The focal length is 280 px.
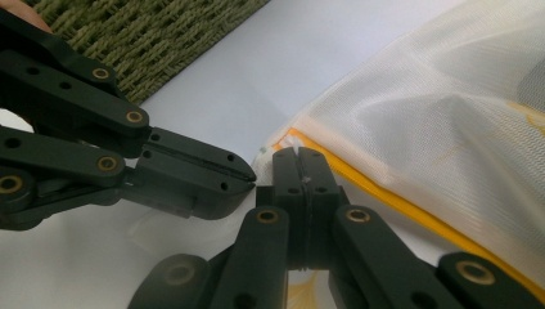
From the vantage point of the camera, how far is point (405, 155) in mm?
118

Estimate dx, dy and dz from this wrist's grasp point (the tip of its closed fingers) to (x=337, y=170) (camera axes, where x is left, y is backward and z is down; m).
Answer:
(-0.021, -0.018, 0.001)

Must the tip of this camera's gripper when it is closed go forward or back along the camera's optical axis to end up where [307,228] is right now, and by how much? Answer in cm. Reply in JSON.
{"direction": "back", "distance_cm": 3.3}

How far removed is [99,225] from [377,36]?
0.218 m

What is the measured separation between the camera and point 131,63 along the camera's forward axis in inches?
7.65

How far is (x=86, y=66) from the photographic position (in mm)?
118

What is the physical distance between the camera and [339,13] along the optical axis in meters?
0.194

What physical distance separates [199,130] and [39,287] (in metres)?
0.147

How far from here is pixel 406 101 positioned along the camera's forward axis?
138 mm

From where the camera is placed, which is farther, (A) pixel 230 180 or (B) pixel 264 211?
(A) pixel 230 180

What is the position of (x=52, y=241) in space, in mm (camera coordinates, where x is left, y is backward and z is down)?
(155, -195, 61)

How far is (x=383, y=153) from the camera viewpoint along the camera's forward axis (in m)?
0.125

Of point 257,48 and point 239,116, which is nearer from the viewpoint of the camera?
point 239,116

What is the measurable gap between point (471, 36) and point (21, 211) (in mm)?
207

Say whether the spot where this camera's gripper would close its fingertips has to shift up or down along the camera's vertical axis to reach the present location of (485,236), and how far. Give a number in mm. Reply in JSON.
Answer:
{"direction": "down", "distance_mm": 21}

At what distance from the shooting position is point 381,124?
0.137 meters

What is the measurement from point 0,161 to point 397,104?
0.519 ft

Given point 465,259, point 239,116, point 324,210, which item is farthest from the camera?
point 239,116

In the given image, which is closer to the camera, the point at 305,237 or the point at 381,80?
the point at 305,237

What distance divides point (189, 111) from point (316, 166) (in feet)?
0.443

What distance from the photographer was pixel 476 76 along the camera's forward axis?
0.414ft

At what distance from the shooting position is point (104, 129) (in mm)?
116

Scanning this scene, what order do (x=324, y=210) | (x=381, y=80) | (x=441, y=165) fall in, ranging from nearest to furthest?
(x=324, y=210)
(x=441, y=165)
(x=381, y=80)

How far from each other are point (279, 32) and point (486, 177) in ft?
0.530

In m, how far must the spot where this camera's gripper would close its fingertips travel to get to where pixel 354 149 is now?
0.038

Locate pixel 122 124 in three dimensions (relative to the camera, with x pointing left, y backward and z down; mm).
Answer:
(59, -110, -12)

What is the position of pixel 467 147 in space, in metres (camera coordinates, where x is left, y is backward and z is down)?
(-0.074, -0.105, -0.003)
